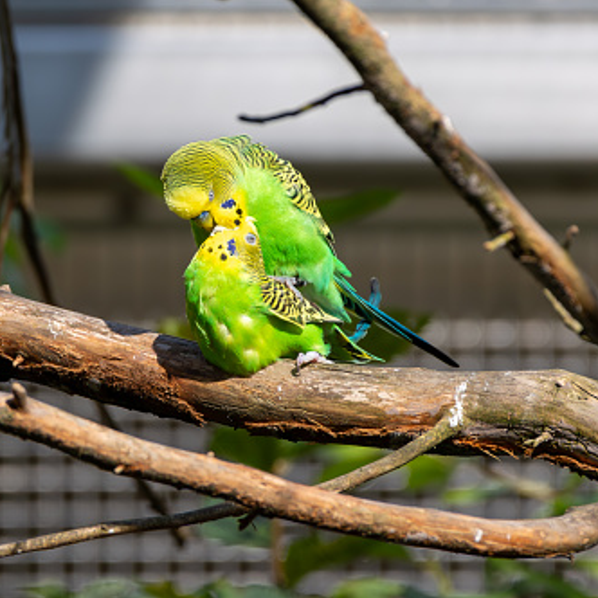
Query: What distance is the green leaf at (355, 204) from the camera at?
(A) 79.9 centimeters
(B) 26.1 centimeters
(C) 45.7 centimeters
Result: (A)
